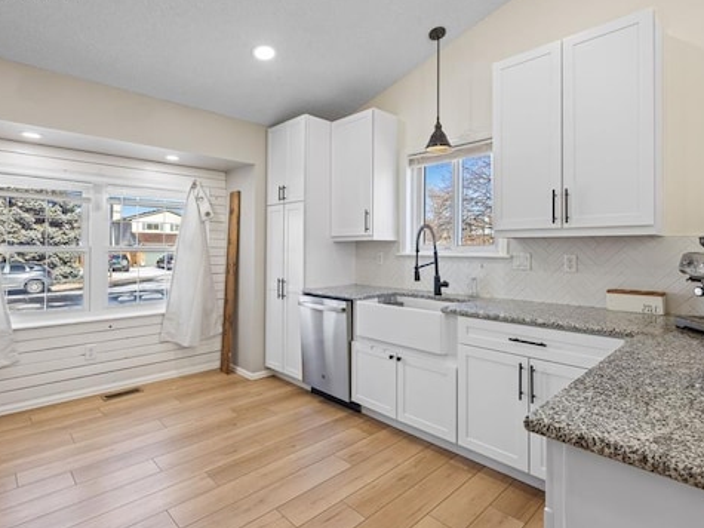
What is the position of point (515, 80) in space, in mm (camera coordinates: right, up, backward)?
(1024, 1148, -2421)

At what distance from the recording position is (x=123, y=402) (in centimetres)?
346

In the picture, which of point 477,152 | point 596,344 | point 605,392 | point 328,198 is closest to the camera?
point 605,392

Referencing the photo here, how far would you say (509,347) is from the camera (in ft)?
7.09

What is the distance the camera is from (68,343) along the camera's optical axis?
3.53m

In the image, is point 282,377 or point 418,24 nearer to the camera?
point 418,24

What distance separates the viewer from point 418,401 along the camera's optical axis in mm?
2664

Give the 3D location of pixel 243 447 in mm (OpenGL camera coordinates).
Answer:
(-707, -1204, -2659)

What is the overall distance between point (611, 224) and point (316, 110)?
2.90 meters

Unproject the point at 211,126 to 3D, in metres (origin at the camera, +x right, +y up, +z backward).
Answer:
(-1.31, 1.29, -3.76)

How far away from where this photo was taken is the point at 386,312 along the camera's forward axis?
2.85 m

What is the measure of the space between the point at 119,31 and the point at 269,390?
3017 millimetres

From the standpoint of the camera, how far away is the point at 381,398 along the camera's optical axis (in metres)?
2.93

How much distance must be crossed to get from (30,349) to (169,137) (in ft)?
6.81

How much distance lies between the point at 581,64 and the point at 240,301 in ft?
11.8

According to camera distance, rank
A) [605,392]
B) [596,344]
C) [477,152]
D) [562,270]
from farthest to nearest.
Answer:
1. [477,152]
2. [562,270]
3. [596,344]
4. [605,392]

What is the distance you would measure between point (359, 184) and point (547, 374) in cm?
222

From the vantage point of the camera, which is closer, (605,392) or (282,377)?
(605,392)

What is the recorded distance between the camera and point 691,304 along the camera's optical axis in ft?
6.90

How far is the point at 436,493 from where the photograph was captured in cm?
213

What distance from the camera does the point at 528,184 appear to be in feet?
7.82

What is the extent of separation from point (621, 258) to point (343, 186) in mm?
2315

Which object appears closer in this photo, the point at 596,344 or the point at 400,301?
the point at 596,344
